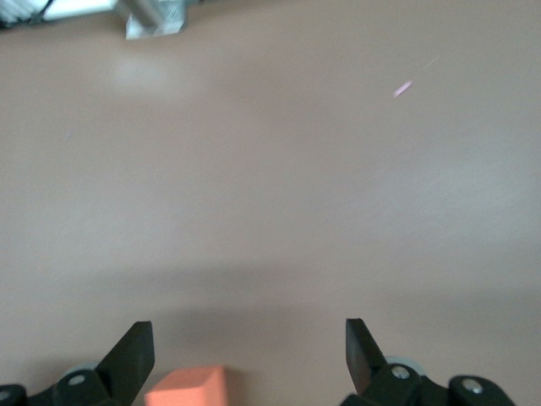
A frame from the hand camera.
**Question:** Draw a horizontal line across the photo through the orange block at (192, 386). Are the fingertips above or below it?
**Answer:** above

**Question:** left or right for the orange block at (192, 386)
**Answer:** left

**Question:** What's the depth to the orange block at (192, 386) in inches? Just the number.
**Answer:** 13.8

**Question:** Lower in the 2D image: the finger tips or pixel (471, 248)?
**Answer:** the finger tips

